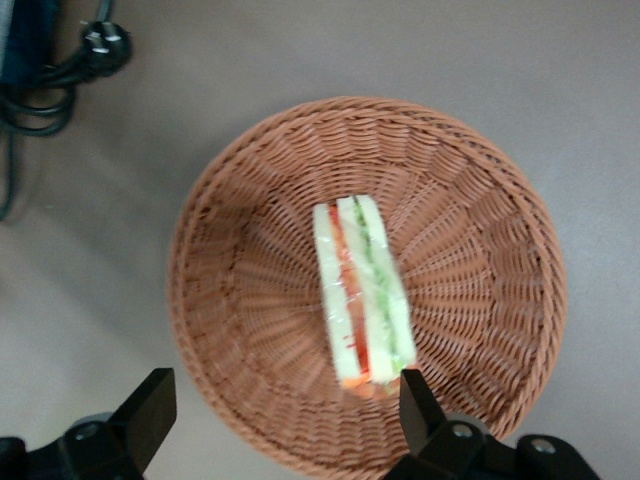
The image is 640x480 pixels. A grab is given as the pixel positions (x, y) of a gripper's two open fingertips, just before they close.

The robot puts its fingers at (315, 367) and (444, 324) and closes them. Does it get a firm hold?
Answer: Yes

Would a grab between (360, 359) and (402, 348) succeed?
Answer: No

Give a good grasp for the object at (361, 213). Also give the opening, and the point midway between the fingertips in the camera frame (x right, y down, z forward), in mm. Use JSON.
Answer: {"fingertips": [[316, 310], [430, 336]], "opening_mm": 71, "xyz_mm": [31, 48, 239]}

